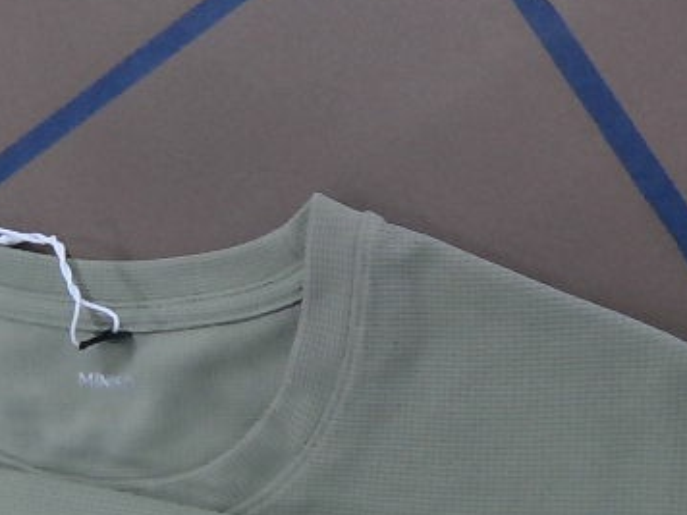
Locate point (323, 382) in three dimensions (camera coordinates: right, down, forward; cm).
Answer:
(-0.7, 4.3, 30.3)

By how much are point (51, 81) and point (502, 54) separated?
16.8 cm

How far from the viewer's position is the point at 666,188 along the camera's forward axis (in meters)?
0.284

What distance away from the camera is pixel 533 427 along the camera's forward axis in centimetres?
28.5

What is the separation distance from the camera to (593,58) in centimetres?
29.5

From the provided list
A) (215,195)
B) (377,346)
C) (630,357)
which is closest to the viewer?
(630,357)

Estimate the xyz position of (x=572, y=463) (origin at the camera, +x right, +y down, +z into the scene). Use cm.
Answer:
(7.4, 6.6, 28.1)

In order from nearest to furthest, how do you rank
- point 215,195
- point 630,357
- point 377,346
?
1. point 630,357
2. point 377,346
3. point 215,195

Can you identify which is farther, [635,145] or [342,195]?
[342,195]

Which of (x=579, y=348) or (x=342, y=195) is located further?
(x=342, y=195)

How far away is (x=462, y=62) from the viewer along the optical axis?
30.6 centimetres

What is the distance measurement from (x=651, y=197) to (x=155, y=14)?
0.189m

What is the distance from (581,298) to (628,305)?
1.5cm

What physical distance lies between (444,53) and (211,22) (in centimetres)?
8.7

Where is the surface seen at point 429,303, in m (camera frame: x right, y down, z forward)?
(0.029, 0.016, 0.299)

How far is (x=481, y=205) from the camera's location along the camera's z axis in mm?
299

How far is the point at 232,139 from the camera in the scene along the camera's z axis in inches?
12.74

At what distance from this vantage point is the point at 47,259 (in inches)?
13.18

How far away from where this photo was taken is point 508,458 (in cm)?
28.6

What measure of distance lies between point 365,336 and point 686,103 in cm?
12.8

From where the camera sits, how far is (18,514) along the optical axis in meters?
0.326

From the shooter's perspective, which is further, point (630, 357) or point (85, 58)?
point (85, 58)
